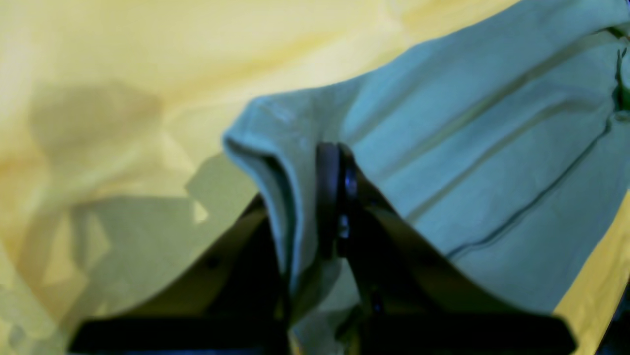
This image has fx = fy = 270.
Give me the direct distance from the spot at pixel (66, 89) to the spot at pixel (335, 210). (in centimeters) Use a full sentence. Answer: The distance of the spot at pixel (66, 89) from the spot at pixel (335, 210) is about 13.0cm.
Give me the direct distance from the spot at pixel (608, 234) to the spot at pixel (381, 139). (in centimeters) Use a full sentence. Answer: The distance of the spot at pixel (608, 234) from the spot at pixel (381, 139) is about 31.3cm.
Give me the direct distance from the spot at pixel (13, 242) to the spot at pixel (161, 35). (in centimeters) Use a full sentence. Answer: The distance of the spot at pixel (13, 242) from the spot at pixel (161, 35) is about 11.6cm.
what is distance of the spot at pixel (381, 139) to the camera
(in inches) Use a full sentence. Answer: The spot at pixel (381, 139) appears at a camera distance of 6.9in.
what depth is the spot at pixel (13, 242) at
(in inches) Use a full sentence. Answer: The distance from the camera to the spot at pixel (13, 242) is 4.5in.
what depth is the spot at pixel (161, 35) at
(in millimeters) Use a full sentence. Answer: From the lens, the spot at pixel (161, 35) is about 132mm away.
